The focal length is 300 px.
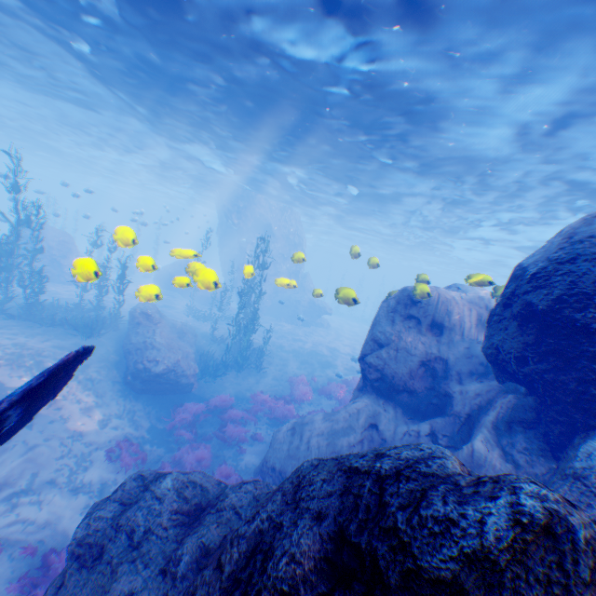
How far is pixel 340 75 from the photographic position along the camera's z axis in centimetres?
1016

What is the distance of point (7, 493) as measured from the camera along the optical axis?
26.3 ft

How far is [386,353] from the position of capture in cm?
922

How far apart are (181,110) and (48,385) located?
55.0 feet

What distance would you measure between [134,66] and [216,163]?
38.2 feet

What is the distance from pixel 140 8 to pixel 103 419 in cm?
1427

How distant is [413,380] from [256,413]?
883cm

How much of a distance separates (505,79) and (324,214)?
2608cm

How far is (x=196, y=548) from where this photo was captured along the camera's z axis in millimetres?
3344

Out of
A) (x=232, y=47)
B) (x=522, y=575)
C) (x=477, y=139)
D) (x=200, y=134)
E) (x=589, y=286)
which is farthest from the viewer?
(x=200, y=134)

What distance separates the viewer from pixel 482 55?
7.96 m

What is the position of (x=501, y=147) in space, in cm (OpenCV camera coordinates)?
(822, -608, 1204)

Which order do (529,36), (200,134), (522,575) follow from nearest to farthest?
(522,575) → (529,36) → (200,134)

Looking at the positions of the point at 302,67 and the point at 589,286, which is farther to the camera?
the point at 302,67

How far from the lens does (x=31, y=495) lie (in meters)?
8.20

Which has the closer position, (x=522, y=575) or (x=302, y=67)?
(x=522, y=575)

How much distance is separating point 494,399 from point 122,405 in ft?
44.6

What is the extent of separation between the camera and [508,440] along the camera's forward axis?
5984 mm

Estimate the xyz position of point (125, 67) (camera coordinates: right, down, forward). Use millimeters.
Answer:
(-7568, -10097, 13055)

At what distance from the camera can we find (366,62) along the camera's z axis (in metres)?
9.27

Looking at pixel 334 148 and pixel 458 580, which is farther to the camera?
pixel 334 148

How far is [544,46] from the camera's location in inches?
286

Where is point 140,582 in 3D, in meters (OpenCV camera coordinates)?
(-1.73, 3.12, 3.27)
